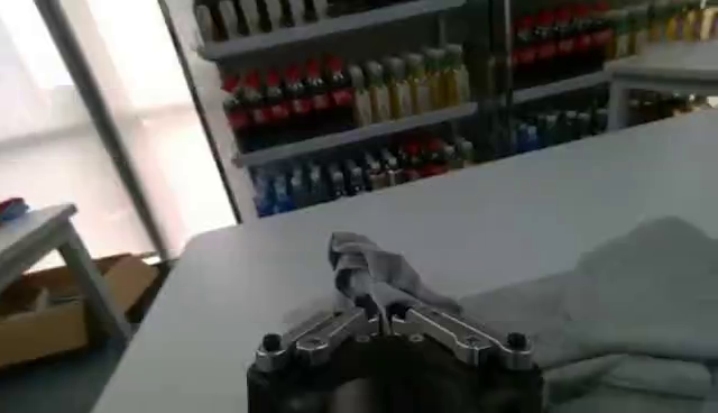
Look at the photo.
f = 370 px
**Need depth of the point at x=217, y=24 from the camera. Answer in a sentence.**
The camera is 3.8 feet from the point at x=217, y=24.

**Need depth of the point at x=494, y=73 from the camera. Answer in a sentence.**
The camera is 4.0 feet from the point at x=494, y=73.

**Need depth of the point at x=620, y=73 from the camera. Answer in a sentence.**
The camera is 3.8 feet from the point at x=620, y=73.

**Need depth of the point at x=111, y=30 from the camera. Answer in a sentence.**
The camera is 5.4 feet from the point at x=111, y=30.

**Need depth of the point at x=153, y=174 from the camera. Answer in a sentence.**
The camera is 6.2 feet from the point at x=153, y=174.

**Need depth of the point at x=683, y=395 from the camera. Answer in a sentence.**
The camera is 0.7 feet from the point at x=683, y=395.

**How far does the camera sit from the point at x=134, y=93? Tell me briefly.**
Somewhere near 5.7 feet.

